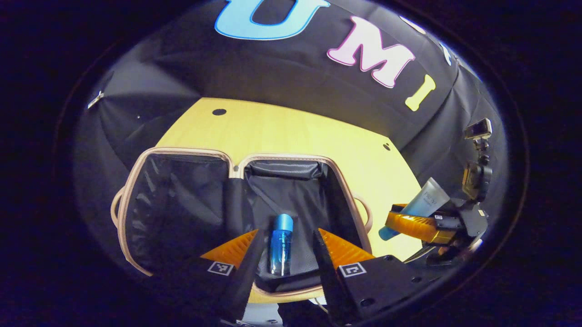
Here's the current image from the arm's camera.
Point 183,224 and point 230,248: which is further from the camera? Answer in a sentence.
Of point 183,224 and point 230,248, the one sitting further away is point 183,224.
Say the depth of point 297,248. Answer in a sentence.
The depth of point 297,248 is 0.257 m.
Does point 205,150 appear deeper in the image than point 219,146?
No.
What's the 3D distance point 230,248 to point 219,146? Answer in a sentence.
The distance separating point 230,248 and point 219,146 is roughly 0.353 m.
More than 0.25 m between the camera and point 288,108?
Yes.
